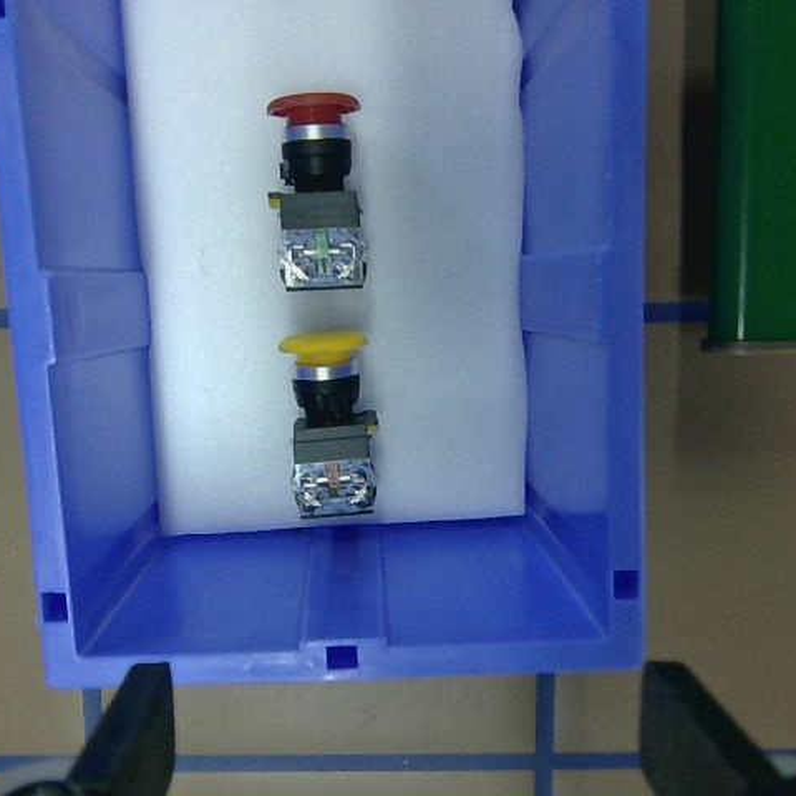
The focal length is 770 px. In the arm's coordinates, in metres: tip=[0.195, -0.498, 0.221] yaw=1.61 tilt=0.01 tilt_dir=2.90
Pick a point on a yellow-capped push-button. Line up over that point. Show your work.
Yellow-capped push-button: at (332, 433)
Going straight down, the gripper lands at: (383, 481)
Gap right in the picture ≈ -0.022 m
Gap up in the picture ≈ 0.027 m
Picture right, in the arm's axes = (cos(yaw), sin(yaw)) = (cos(1.61), sin(1.61)) = (-0.039, 0.999)
Picture up, in the arm's axes = (-sin(yaw), cos(yaw)) = (-0.999, -0.039)
Move = gap right × picture right + gap up × picture up = -0.022 × (-0.039, 0.999) + 0.027 × (-0.999, -0.039) = (-0.026, -0.023) m
Goal = tip + move = (0.195, -0.498) + (-0.026, -0.023) = (0.169, -0.521) m
Length of the move = √((-0.026)² + (-0.023)²) = 0.035 m
Lined up to begin with (within 0.02 m)? 0.035 ≥ 0.02, so no
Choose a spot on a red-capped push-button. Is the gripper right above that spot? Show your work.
Red-capped push-button: at (315, 208)
Going straight down, the gripper lands at: (383, 481)
Gap right in the picture ≈ -0.026 m
Gap up in the picture ≈ 0.120 m
Picture right, in the arm's axes = (cos(yaw), sin(yaw)) = (cos(1.61), sin(1.61)) = (-0.039, 0.999)
Picture up, in the arm's axes = (-sin(yaw), cos(yaw)) = (-0.999, -0.039)
Move = gap right × picture right + gap up × picture up = -0.026 × (-0.039, 0.999) + 0.120 × (-0.999, -0.039) = (-0.119, -0.031) m
Goal = tip + move = (0.195, -0.498) + (-0.119, -0.031) = (0.076, -0.529) m
Length of the move = √((-0.119)² + (-0.031)²) = 0.123 m
Lined up (within 0.02 m)? 0.123 ≥ 0.02, so no
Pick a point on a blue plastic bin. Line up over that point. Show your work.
Blue plastic bin: at (582, 299)
Going straight down, the gripper lands at: (383, 481)
Gap right in the picture ≈ 0.066 m
Gap up in the picture ≈ 0.079 m
Picture right, in the arm's axes = (cos(yaw), sin(yaw)) = (cos(1.61), sin(1.61)) = (-0.039, 0.999)
Picture up, in the arm's axes = (-sin(yaw), cos(yaw)) = (-0.999, -0.039)
Move = gap right × picture right + gap up × picture up = 0.066 × (-0.039, 0.999) + 0.079 × (-0.999, -0.039) = (-0.081, 0.063) m
Goal = tip + move = (0.195, -0.498) + (-0.081, 0.063) = (0.114, -0.435) m
Length of the move = √((-0.081)² + 0.063²) = 0.103 m
Lined up to begin with (within 0.02 m)? 0.103 ≥ 0.02, so no
